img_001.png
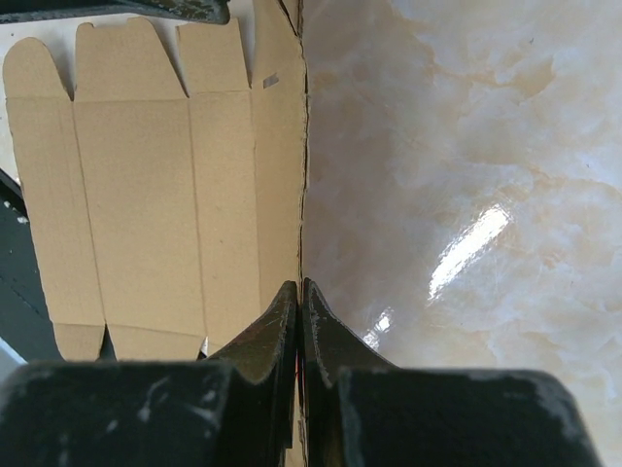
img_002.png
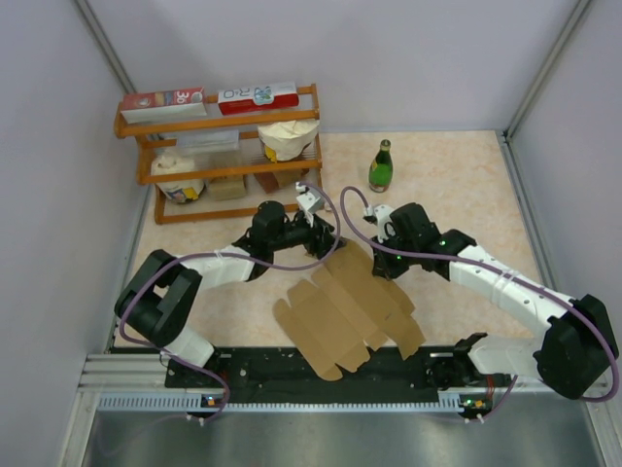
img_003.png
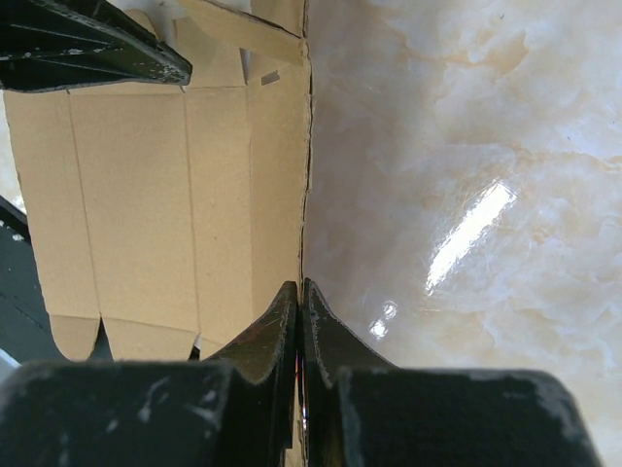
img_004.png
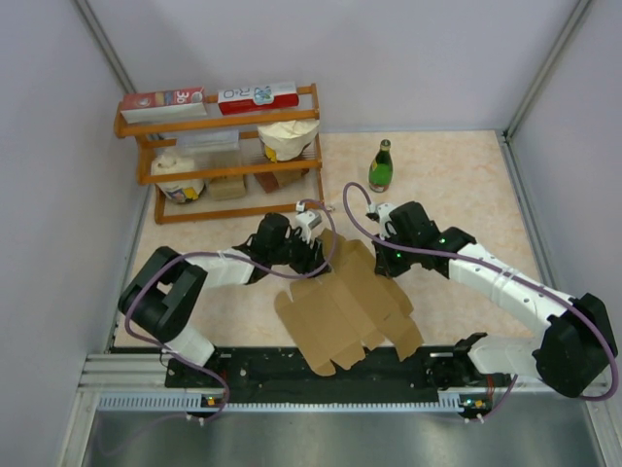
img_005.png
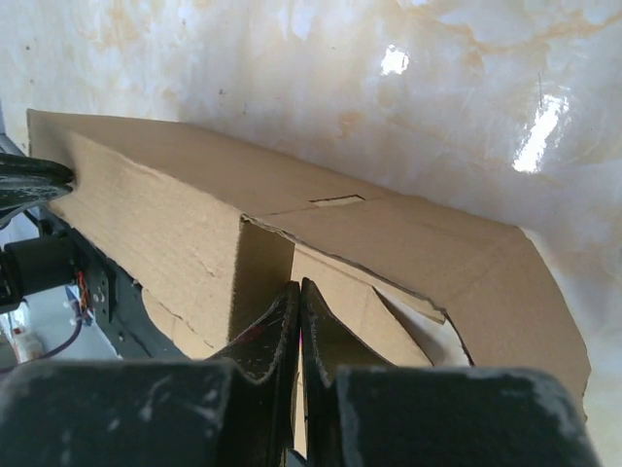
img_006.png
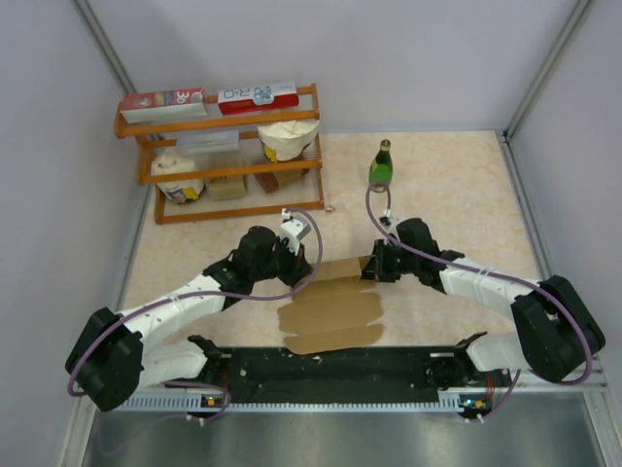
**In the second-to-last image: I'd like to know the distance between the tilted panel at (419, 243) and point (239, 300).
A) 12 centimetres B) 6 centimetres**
B

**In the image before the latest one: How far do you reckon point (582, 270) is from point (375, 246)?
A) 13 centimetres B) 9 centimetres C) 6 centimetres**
B

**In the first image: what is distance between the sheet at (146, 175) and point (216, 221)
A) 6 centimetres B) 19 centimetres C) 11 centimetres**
A

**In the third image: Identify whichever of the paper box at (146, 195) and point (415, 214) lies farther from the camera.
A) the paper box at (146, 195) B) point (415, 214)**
A

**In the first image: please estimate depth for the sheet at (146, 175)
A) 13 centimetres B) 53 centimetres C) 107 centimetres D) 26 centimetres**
D

